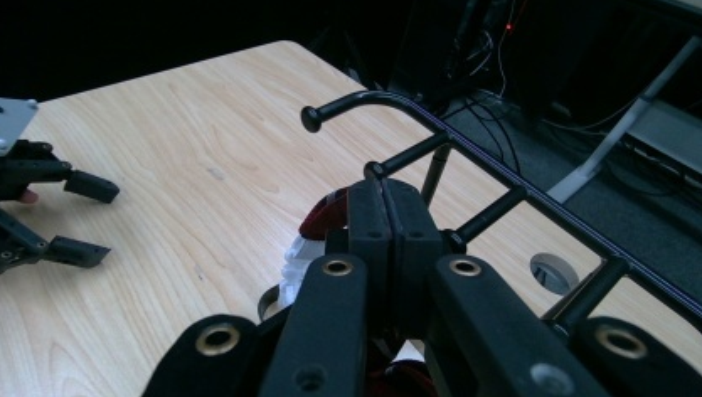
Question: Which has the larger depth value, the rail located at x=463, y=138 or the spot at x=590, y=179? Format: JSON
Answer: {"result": "spot at x=590, y=179"}

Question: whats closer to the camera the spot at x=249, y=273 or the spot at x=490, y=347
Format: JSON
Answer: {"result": "spot at x=490, y=347"}

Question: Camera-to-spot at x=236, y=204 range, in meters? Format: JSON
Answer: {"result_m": 0.378}

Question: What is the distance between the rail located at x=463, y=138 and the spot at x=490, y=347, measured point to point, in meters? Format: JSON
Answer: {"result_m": 0.139}

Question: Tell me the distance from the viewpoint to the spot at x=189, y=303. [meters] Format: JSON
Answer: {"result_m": 0.301}

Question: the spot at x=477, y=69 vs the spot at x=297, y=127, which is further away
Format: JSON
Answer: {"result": "spot at x=477, y=69"}

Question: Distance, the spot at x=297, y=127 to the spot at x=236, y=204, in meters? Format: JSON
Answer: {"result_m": 0.151}

